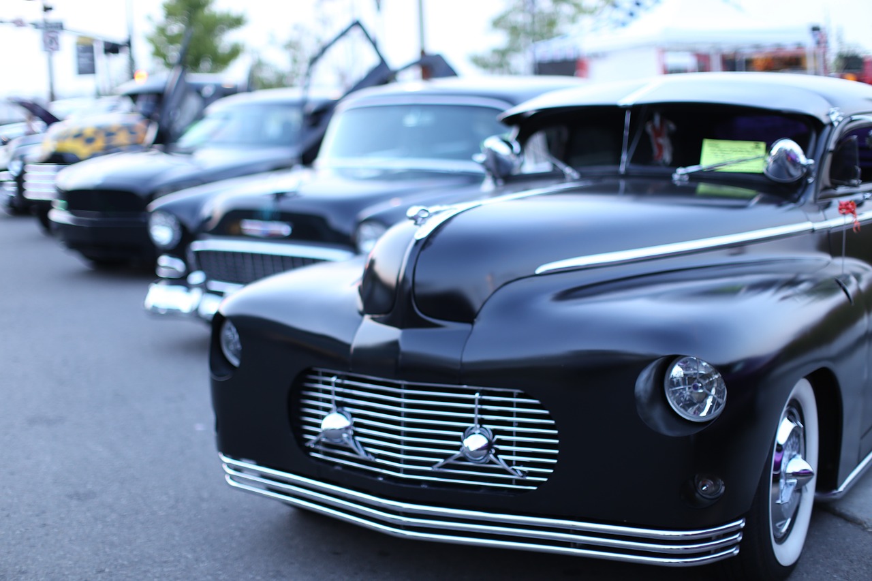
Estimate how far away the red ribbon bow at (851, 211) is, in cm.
371.3
